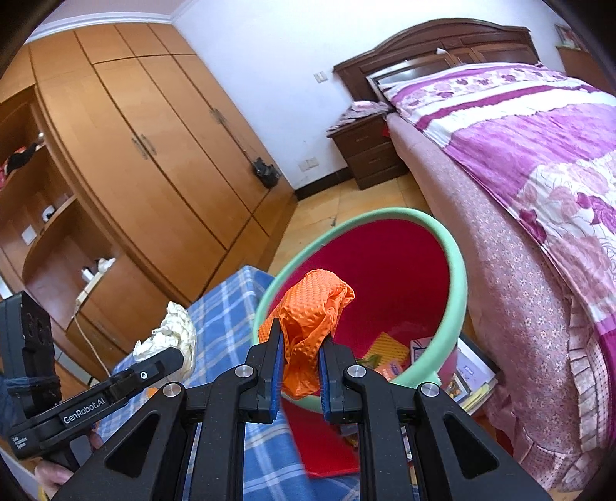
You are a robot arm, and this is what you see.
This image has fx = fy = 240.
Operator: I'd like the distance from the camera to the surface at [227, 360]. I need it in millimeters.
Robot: 304mm
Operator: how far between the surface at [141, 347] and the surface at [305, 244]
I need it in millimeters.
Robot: 1511mm
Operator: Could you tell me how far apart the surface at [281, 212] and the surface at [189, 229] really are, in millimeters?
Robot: 975mm
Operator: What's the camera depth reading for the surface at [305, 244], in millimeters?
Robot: 1640mm
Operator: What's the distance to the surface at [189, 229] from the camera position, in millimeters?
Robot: 1101mm
